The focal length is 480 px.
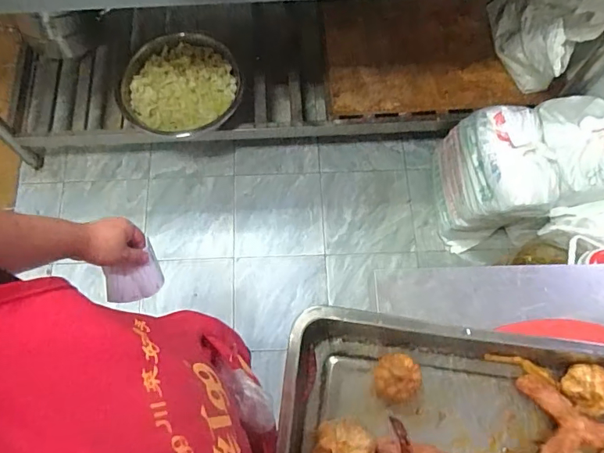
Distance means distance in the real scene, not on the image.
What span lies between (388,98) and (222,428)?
133.5 cm

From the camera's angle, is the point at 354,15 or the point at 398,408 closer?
the point at 398,408

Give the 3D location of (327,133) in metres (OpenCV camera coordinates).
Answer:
(0.079, -0.301, 1.545)

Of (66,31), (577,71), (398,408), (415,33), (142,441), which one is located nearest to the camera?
(142,441)

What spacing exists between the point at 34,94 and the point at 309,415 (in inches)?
64.47

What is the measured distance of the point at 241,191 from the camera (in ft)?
5.375

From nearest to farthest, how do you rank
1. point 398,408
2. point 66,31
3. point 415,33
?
point 398,408
point 66,31
point 415,33

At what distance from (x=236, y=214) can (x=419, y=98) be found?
0.704 metres

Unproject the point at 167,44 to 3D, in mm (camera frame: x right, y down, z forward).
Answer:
(-414, -559, 1451)

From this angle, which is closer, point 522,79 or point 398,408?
point 398,408

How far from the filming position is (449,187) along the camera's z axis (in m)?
1.490

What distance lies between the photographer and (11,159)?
5.602 ft

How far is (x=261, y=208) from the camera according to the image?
5.330ft

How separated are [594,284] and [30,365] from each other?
2.451ft

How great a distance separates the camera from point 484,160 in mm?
1291

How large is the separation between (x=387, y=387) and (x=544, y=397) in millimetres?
166

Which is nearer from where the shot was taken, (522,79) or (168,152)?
(522,79)

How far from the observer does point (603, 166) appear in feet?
4.157

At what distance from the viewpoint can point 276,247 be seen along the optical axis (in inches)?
61.94

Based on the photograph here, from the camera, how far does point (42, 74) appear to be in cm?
163.4

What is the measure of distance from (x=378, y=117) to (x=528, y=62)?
0.437m

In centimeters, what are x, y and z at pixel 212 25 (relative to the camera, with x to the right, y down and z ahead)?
(-34.0, -75.9, 178.7)

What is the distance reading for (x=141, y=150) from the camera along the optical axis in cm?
165.8
